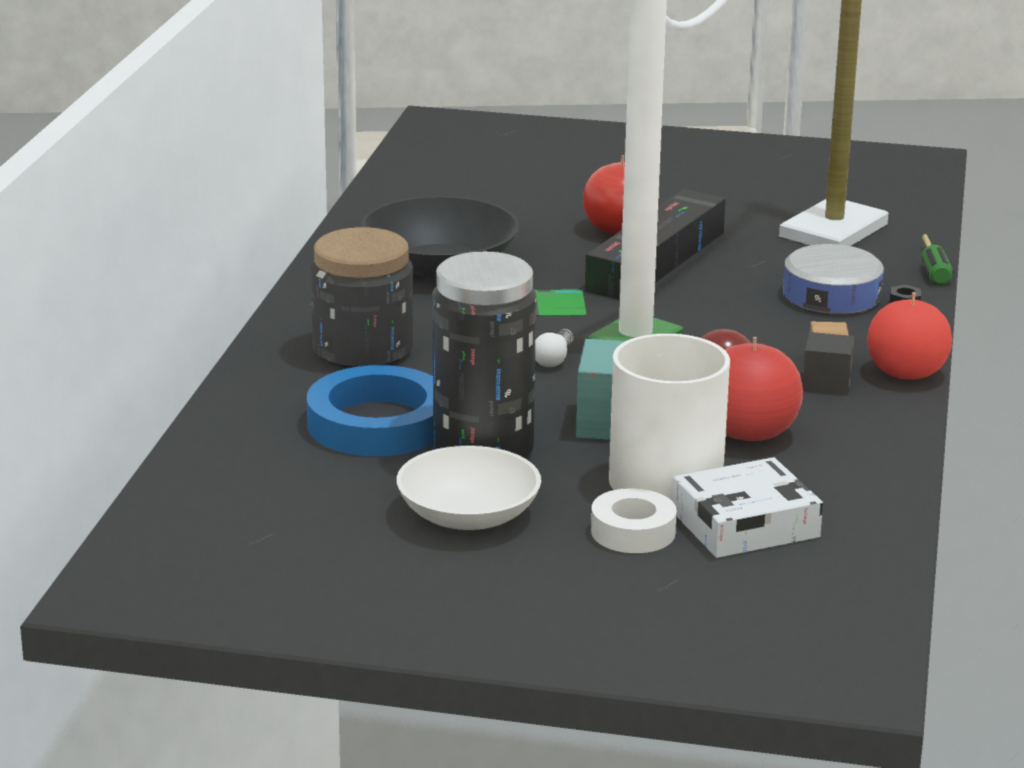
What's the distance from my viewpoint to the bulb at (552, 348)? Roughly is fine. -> roughly 188cm
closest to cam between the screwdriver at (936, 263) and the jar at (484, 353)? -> the jar
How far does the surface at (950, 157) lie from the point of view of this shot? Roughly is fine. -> roughly 236cm
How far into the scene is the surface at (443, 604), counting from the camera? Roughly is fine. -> roughly 156cm
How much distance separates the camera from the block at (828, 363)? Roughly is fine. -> roughly 185cm
